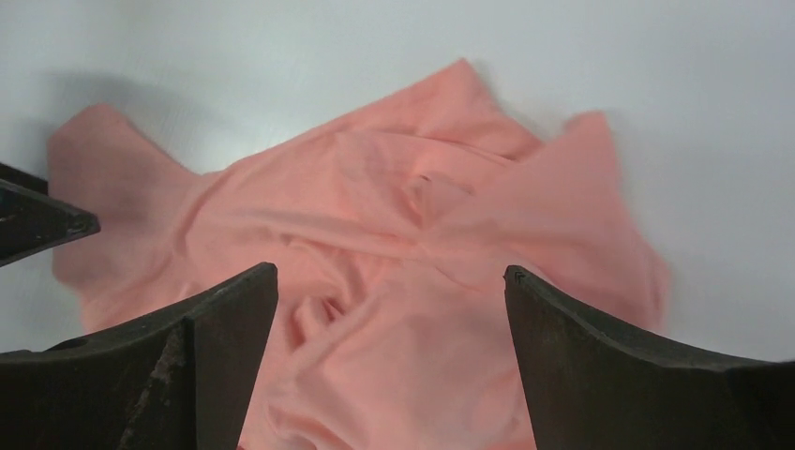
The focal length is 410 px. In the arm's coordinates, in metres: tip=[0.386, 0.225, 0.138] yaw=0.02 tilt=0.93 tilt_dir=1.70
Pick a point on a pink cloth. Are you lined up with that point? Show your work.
Pink cloth: pixel (418, 196)
Where the gripper would land if lowered vertically: (426, 260)
Offset right in the image ≈ -0.004 m
Offset up in the image ≈ 0.043 m
Image right, in the arm's axes = (cos(yaw), sin(yaw)) = (cos(0.02), sin(0.02)) = (1.000, 0.020)
Image up, in the arm's axes = (-sin(yaw), cos(yaw)) = (-0.020, 1.000)
Move = offset right * image right + offset up * image up = -0.004 * (1.000, 0.020) + 0.043 * (-0.020, 1.000) = (-0.005, 0.043) m
New position = tip + move = (0.386, 0.225) + (-0.005, 0.043) = (0.381, 0.268) m
Length of the move = sqrt((-0.005)^2 + 0.043^2) = 0.043 m
Lined up (within 0.02 m)? 0.043 >= 0.02, so no
